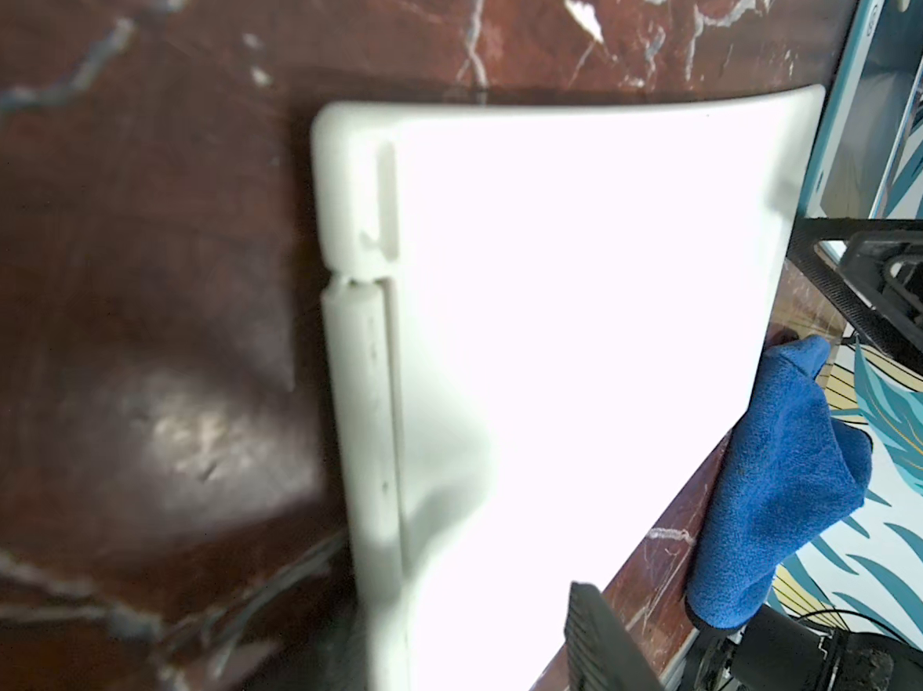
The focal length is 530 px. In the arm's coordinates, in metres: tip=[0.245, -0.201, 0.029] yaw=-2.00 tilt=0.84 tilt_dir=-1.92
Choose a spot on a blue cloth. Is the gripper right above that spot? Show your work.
Blue cloth: pixel (773, 475)
Spot straight below the gripper: (418, 565)
Offset right in the image ≈ 0.239 m
Offset up in the image ≈ -0.115 m, after correcting for the viewing angle (in raw pixels, the point is above the landing spot)
Image right, in the arm's axes = (cos(yaw), sin(yaw)) = (cos(-2.00), sin(-2.00)) = (-0.416, -0.909)
Image up, in the arm's axes = (-sin(yaw), cos(yaw)) = (0.909, -0.416)
Move = offset right · image right + offset up · image up = 0.239 · (-0.416, -0.909) + (-0.115) · (0.909, -0.416) = (-0.204, -0.169) m
Target = tip + move = (0.245, -0.201) + (-0.204, -0.169) = (0.041, -0.370) m
Length of the move = √((-0.204)² + (-0.169)²) = 0.265 m
Lined up (within 0.02 m)? 0.265 ≥ 0.02, so no
